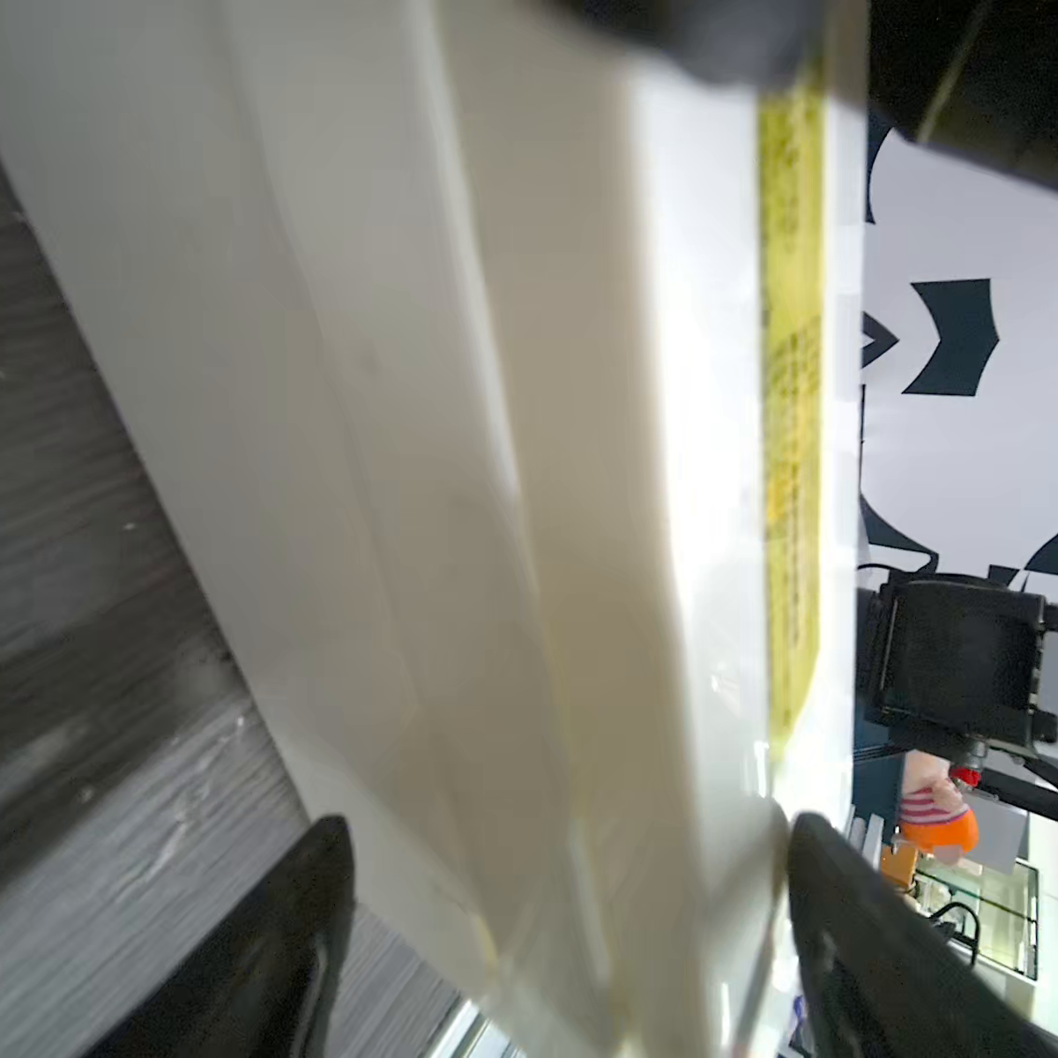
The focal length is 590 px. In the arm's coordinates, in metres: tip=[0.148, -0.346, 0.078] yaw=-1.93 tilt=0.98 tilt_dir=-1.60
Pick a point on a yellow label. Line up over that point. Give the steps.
Yellow label: pixel (791, 115)
Going straight down, the gripper lands at: (553, 846)
Offset right in the picture ≈ 0.002 m
Offset up in the picture ≈ 0.095 m
Picture right, in the arm's axes = (cos(yaw), sin(yaw)) = (cos(-1.93), sin(-1.93)) = (-0.352, -0.936)
Picture up, in the arm's axes = (-sin(yaw), cos(yaw)) = (0.936, -0.352)
Move = offset right · picture right + offset up · picture up = 0.002 · (-0.352, -0.936) + 0.095 · (0.936, -0.352) = (0.088, -0.035) m
Goal = tip + move = (0.148, -0.346) + (0.088, -0.035) = (0.236, -0.381) m
Distance to move = √(0.088² + (-0.035)²) = 0.095 m
Lined up before the move (within 0.02 m)? 0.095 ≥ 0.02, so no
